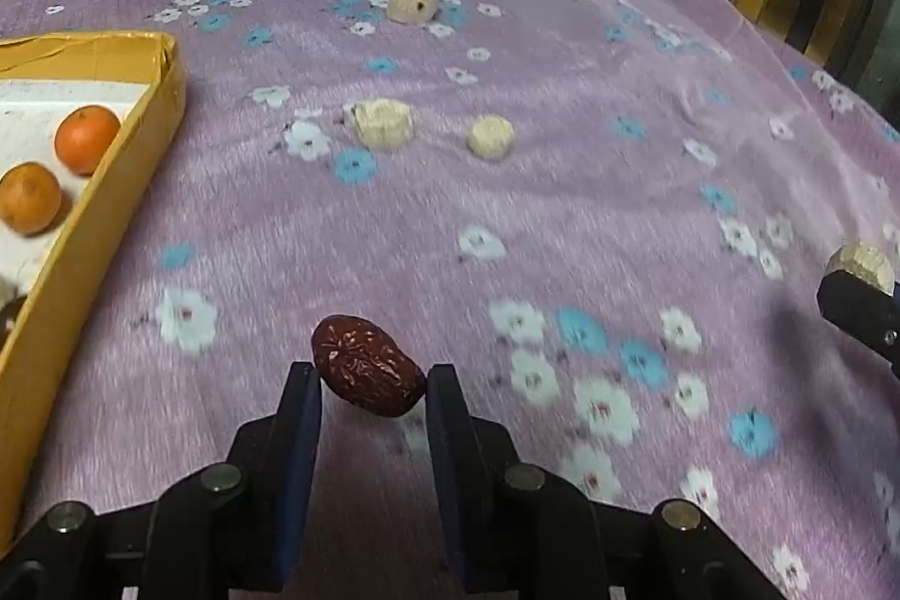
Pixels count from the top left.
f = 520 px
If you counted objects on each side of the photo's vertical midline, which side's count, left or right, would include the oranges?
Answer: left
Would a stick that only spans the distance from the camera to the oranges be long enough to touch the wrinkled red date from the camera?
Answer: yes
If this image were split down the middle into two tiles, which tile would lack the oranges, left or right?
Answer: right
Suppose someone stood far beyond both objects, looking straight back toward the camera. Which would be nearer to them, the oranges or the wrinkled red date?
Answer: the oranges
